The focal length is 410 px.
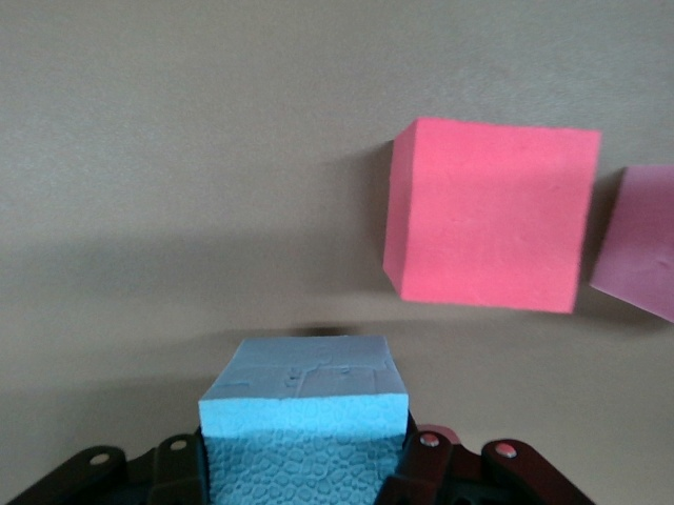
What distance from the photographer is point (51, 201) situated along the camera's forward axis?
18.7 cm

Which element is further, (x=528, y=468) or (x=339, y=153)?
(x=339, y=153)

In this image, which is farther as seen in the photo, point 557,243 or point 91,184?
point 91,184

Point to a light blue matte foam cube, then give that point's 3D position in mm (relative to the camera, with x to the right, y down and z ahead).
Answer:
(303,416), at (-10, 44, 110)

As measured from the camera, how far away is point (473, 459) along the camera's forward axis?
0.367 ft

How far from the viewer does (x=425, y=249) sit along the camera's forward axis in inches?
5.13

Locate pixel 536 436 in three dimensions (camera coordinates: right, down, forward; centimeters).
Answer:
(10.0, 9.2, 20.5)

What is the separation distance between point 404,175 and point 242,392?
0.289 feet

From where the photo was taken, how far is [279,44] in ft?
0.580

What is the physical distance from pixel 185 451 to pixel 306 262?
0.098 metres

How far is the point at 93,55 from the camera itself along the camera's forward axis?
0.582ft

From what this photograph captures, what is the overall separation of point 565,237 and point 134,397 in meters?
0.204

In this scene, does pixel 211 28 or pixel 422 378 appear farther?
pixel 422 378

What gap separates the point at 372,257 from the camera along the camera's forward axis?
0.622 ft

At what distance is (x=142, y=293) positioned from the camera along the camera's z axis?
194mm

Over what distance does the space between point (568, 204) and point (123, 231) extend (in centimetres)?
18.4

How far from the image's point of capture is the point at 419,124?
125mm

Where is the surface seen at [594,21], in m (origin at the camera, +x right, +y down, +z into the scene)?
(0.111, -0.101, 0.175)
